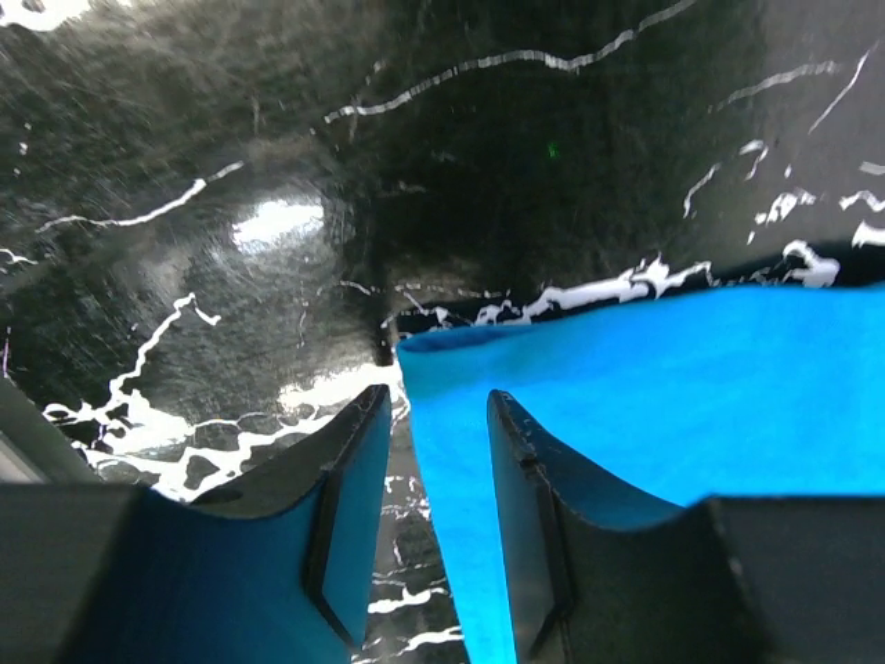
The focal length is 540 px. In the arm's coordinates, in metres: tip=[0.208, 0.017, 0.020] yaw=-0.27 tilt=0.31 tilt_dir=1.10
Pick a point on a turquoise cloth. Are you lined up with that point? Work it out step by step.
Turquoise cloth: at (726, 390)
Going straight down, the gripper lands at: (435, 383)
Error right in the image ≈ 0.091 m
Error up in the image ≈ -0.006 m
Image right, in the arm's axes = (cos(yaw), sin(yaw)) = (cos(-0.27), sin(-0.27)) = (0.964, -0.267)
Image up, in the arm's axes = (-sin(yaw), cos(yaw)) = (0.267, 0.964)
Move = error right · image right + error up · image up = 0.091 · (0.964, -0.267) + (-0.006) · (0.267, 0.964) = (0.086, -0.030) m
Goal = tip + move = (0.208, 0.017) + (0.086, -0.030) = (0.294, -0.013) m
Length of the move = √(0.086² + (-0.030)²) = 0.091 m
Lined up (within 0.02 m)? 0.091 ≥ 0.02, so no
